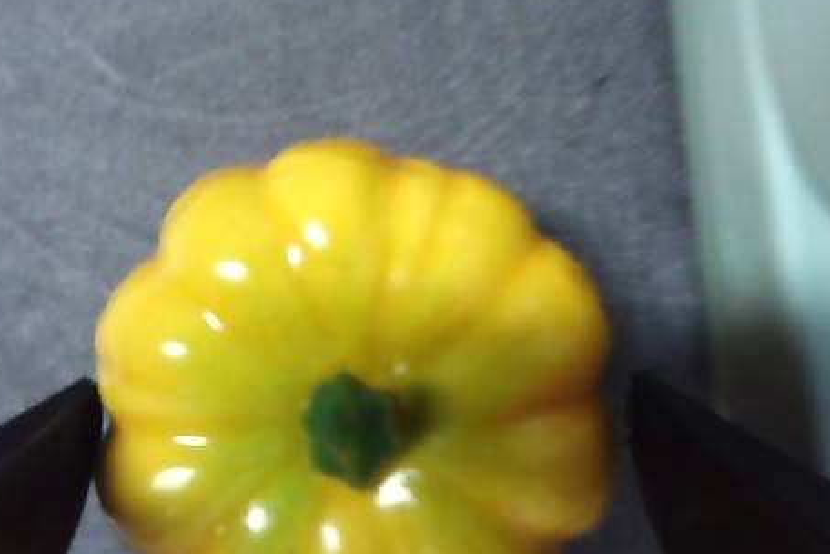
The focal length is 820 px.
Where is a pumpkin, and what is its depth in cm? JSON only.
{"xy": [355, 401], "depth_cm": 9.1}
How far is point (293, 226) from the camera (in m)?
0.101
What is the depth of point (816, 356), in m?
0.110
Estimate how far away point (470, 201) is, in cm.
10.5
